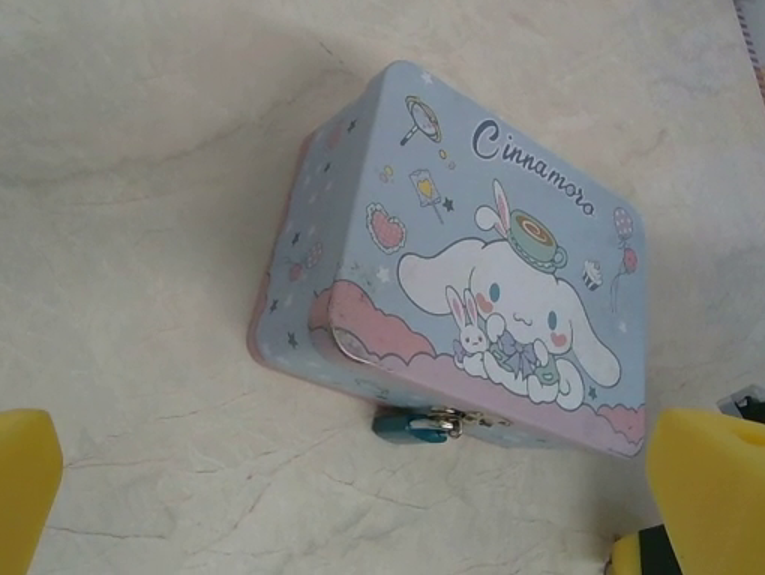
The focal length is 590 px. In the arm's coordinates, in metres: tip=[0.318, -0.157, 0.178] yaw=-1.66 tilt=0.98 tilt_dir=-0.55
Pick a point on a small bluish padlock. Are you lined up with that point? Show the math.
Small bluish padlock: pixel (411, 427)
Going straight down, the gripper lands at: (111, 451)
Gap right in the image ≈ 0.118 m
Gap up in the image ≈ 0.011 m
Image right, in the arm's axes = (cos(yaw), sin(yaw)) = (cos(-1.66), sin(-1.66)) = (-0.089, -0.996)
Image up, in the arm's axes = (-sin(yaw), cos(yaw)) = (0.996, -0.089)
Move = gap right × image right + gap up × image up = 0.118 × (-0.089, -0.996) + 0.011 × (0.996, -0.089) = (0.000, -0.119) m
New position = tip + move = (0.318, -0.157) + (0.000, -0.119) = (0.318, -0.276) m
Distance to move = √(0.000² + (-0.119)²) = 0.119 m
Lined up (within 0.02 m)? 0.119 ≥ 0.02, so no
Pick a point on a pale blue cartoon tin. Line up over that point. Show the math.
Pale blue cartoon tin: pixel (455, 269)
Going straight down, the gripper lands at: (111, 451)
Gap right in the image ≈ 0.101 m
Gap up in the image ≈ 0.066 m
Image right, in the arm's axes = (cos(yaw), sin(yaw)) = (cos(-1.66), sin(-1.66)) = (-0.089, -0.996)
Image up, in the arm's axes = (-sin(yaw), cos(yaw)) = (0.996, -0.089)
Move = gap right × image right + gap up × image up = 0.101 × (-0.089, -0.996) + 0.066 × (0.996, -0.089) = (0.057, -0.106) m
New position = tip + move = (0.318, -0.157) + (0.057, -0.106) = (0.375, -0.263) m
Distance to move = √(0.057² + (-0.106)²) = 0.120 m
Lined up before the move (within 0.02 m)? 0.120 ≥ 0.02, so no
